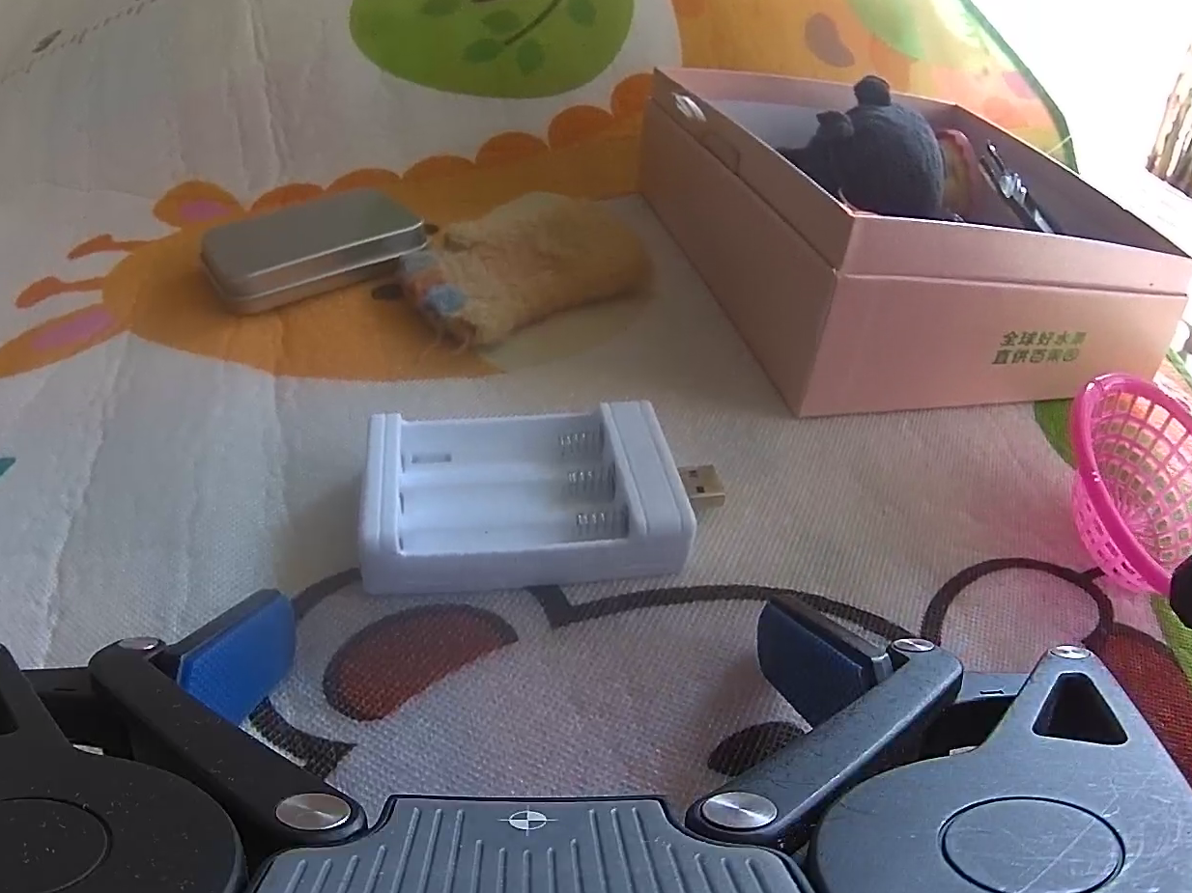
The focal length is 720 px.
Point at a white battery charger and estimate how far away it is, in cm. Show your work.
Pixel: (525, 504)
Edge pixels: (359, 507), (688, 490)
Size in the image = √((688 − 359)² + (507 − 490)²) = 329 px
Physical size ≈ 7.6 cm
Distance from the camera = focal length × physical size ÷ size in the image = 720 × 7.6 ÷ 329 = 16.6 cm
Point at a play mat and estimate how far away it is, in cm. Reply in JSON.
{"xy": [88, 389], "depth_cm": 22.4}
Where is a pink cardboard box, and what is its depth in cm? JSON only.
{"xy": [889, 293], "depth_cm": 18.8}
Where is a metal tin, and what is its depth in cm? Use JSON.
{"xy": [314, 250], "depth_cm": 26.7}
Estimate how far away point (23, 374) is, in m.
0.233
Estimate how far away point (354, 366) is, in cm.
23.5
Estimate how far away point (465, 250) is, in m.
0.280
